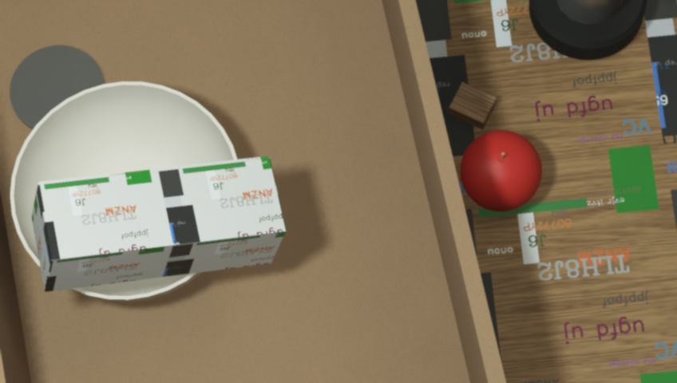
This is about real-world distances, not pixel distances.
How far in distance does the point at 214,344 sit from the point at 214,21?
0.31 m

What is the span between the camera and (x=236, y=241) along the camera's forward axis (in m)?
1.78

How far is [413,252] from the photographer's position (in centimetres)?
192.3

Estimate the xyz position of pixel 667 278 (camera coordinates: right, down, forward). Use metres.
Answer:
(0.288, 0.076, 1.912)

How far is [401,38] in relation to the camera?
1.87 meters

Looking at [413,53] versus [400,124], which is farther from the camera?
[400,124]

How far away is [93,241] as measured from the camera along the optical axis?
174.5cm

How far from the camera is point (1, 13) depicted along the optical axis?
2.01 metres

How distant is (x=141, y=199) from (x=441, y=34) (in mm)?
371

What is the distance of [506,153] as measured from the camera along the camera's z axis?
188.4 centimetres

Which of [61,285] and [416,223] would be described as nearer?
[61,285]

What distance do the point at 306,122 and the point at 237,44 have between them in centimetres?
10.0

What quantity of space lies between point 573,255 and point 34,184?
477 mm

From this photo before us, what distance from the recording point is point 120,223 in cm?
175.6

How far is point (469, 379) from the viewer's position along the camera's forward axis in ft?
6.17

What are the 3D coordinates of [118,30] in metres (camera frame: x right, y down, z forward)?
(-0.202, -0.148, 2.002)

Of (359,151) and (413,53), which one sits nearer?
(413,53)
